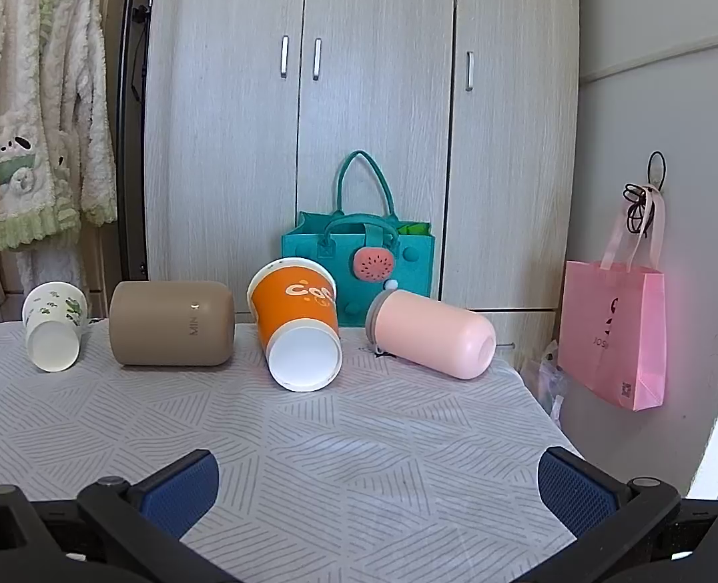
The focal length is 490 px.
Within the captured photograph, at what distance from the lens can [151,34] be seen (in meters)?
0.946

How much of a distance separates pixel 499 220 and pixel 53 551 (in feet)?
3.975

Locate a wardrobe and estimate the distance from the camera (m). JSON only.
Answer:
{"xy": [357, 43], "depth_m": 1.027}

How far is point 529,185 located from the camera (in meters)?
1.172

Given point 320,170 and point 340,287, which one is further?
point 320,170

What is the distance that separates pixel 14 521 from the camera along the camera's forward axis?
6.4 centimetres

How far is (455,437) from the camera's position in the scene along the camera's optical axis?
326mm

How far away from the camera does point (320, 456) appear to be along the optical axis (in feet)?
0.982

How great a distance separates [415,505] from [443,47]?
1.071 metres

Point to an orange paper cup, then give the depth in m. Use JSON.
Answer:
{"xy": [297, 325], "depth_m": 0.374}

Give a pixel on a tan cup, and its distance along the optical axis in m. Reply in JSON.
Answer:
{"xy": [171, 323], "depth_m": 0.387}

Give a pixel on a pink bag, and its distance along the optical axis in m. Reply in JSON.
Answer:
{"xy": [614, 330], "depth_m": 0.882}

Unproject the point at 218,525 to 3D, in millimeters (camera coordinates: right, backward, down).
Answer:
(-74, -229, 119)

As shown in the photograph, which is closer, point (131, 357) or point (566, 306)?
point (131, 357)

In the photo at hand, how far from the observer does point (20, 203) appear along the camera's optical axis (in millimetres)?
713

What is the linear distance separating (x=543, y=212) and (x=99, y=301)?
1.170 m

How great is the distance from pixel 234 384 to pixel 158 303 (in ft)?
0.308

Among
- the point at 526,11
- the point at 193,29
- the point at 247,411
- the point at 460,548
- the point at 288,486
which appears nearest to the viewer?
the point at 460,548

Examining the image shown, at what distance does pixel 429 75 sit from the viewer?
42.10 inches

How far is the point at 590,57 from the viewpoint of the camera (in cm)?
110.3

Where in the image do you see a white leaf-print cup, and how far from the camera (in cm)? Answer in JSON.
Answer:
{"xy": [54, 326], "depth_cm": 38.0}

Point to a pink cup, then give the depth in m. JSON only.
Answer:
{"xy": [433, 339], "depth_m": 0.423}

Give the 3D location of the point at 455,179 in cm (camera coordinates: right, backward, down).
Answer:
(22.5, -114.0, -26.8)
